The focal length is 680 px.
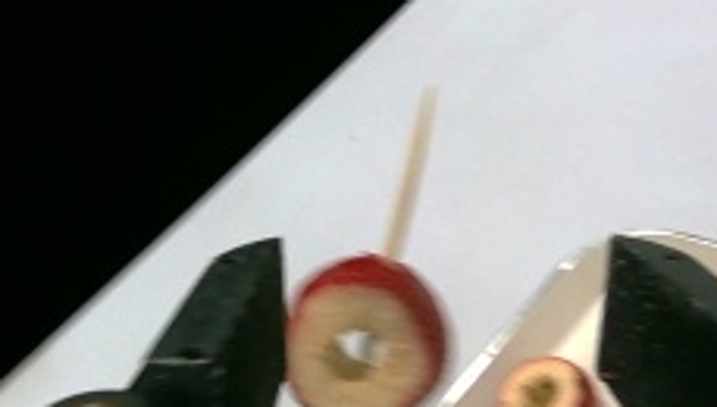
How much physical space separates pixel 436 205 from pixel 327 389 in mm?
228

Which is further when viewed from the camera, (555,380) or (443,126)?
(443,126)

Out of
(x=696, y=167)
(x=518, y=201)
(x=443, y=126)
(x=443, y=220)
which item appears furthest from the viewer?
(x=443, y=126)

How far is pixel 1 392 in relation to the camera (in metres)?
0.468

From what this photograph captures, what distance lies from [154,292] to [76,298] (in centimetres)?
79.9

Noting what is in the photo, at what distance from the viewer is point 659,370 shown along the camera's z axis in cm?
8.5

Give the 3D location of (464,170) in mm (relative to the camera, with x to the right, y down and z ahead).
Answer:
(55, -16, 347)

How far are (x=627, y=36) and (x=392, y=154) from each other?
0.143 meters

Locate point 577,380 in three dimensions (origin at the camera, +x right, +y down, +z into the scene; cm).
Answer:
(6.4, 5.1, 19.3)

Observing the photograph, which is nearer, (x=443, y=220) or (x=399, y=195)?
(x=443, y=220)

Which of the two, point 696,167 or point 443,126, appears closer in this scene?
point 696,167

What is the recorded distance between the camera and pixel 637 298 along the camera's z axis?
0.091 m

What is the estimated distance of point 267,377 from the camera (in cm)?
9.0

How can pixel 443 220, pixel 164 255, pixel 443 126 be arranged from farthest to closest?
pixel 164 255 → pixel 443 126 → pixel 443 220

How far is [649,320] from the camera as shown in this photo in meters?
0.087

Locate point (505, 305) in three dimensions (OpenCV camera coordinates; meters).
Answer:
(0.058, 0.040, 0.262)

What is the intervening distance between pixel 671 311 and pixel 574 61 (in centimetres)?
30.6

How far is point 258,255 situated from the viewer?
0.319ft

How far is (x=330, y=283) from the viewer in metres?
0.110

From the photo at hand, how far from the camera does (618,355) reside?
9.8 centimetres

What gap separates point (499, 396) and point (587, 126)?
15.0cm

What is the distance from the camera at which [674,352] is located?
0.081 meters

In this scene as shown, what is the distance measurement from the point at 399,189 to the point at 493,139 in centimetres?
5.7
